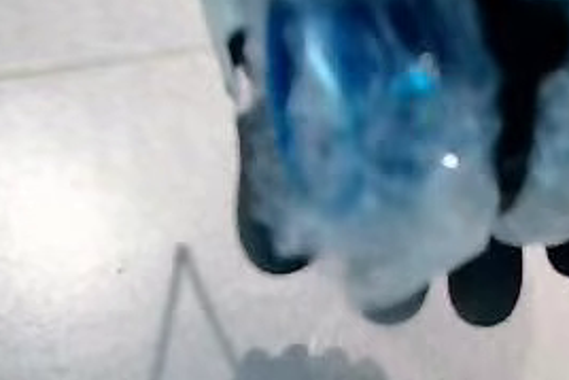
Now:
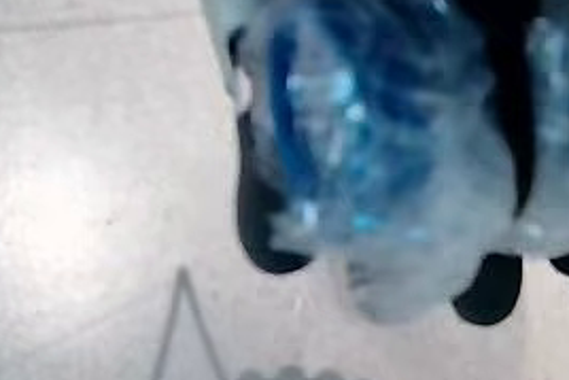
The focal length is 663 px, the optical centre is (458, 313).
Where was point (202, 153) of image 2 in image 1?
[210, 193]
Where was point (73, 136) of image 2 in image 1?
[79, 184]
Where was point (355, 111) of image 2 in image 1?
moved
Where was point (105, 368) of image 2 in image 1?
out of view
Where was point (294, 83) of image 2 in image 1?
moved
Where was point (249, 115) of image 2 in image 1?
on the gripper
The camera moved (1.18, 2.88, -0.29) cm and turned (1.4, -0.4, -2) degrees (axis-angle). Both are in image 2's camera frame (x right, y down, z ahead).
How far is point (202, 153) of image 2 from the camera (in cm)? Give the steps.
Match in image 1: (210, 193)
Lens distortion: small
Corrected for the turn = (210, 193) rotated by (-1.4, 0.4, 2) degrees = (220, 202)
Parallax in y = 202 - 153 = 49 px
Pixels from centre = 202 - 313 = -111 px
Depth = (focal length * move down - pixels from centre * move ahead) / parallax = (663 * 2.88 - (-111) * (-0.29)) / 49 = (1909.44 - 32.19) / 49 = 1877.25 / 49 = 38.3 cm
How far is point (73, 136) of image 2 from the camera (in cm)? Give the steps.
Match in image 1: (79, 184)
Lens distortion: small
Corrected for the turn = (79, 184) rotated by (-1.4, 0.4, 2) degrees = (91, 188)
Parallax in y = 188 - 136 = 52 px
Pixels from centre = 188 - 313 = -125 px
Depth = (focal length * move down - pixels from centre * move ahead) / parallax = (663 * 2.88 - (-125) * (-0.29)) / 52 = (1909.44 - 36.25) / 52 = 1873.19 / 52 = 36.0 cm
